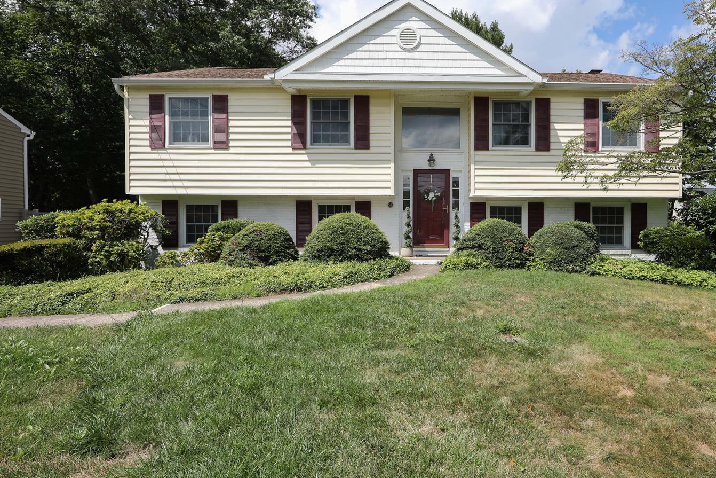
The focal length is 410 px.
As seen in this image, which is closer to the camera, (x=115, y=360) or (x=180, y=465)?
(x=180, y=465)

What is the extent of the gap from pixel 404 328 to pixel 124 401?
2.78 metres

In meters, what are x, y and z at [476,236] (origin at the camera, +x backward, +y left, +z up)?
(-9.77, -3.04, 0.07)

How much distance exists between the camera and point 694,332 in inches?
185

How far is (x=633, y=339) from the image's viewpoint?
442 cm

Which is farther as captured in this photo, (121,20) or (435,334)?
(121,20)

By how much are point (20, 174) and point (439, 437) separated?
21.7 metres

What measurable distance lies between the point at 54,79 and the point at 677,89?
89.2ft

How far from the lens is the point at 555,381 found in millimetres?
3457

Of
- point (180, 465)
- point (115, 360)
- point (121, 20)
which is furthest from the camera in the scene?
point (121, 20)

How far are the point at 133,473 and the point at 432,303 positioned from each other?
4.34m

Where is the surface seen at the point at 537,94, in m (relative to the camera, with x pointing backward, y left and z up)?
(-11.41, -5.43, 4.31)

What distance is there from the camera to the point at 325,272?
28.3 feet

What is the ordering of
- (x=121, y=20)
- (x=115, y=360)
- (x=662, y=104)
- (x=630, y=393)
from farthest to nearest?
1. (x=121, y=20)
2. (x=662, y=104)
3. (x=115, y=360)
4. (x=630, y=393)

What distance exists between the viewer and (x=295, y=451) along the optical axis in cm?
258

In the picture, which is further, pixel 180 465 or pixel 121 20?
pixel 121 20

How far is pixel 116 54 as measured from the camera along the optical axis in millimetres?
22869

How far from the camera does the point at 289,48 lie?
23968mm

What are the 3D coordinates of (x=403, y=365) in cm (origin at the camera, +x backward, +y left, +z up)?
(-388, -48, -121)

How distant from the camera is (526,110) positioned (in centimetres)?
1157

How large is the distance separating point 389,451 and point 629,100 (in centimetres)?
968

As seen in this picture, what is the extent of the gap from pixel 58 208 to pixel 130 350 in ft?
86.0

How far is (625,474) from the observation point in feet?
7.25
